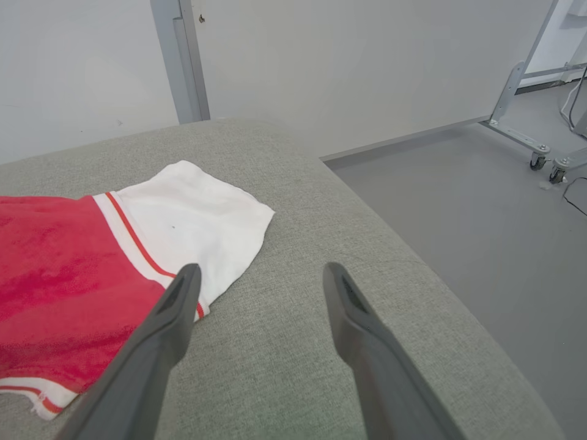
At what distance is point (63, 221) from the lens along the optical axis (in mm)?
185

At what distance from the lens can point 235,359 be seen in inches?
6.63

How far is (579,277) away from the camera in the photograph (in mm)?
715

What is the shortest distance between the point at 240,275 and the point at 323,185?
0.453 ft

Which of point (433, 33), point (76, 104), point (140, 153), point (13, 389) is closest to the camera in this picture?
point (13, 389)

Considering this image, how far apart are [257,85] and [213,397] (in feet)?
2.015

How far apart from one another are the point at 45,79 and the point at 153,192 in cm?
36.2

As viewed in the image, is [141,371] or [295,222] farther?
[295,222]

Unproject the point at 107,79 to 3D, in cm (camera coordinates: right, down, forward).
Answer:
(-29.5, -22.4, 43.8)

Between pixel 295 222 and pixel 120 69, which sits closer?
pixel 295 222

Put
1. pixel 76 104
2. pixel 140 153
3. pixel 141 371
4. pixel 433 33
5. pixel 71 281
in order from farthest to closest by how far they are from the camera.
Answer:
pixel 433 33
pixel 76 104
pixel 140 153
pixel 71 281
pixel 141 371

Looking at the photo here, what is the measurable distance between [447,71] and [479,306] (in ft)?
2.040

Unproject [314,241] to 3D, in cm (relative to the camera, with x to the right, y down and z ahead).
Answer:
(1.6, 1.7, 24.3)

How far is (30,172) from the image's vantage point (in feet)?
0.926

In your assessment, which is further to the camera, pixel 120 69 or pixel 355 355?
pixel 120 69

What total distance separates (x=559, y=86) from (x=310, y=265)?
69.68 inches

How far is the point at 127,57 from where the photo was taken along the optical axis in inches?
17.16

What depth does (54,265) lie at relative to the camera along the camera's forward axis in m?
0.172

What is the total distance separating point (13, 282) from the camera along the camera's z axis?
16.0cm

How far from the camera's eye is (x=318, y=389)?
0.538ft

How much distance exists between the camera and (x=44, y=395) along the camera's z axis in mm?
136

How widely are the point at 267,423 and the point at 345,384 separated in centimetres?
4.6

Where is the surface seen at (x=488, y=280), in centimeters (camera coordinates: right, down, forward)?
(42.5, 13.2, 71.0)
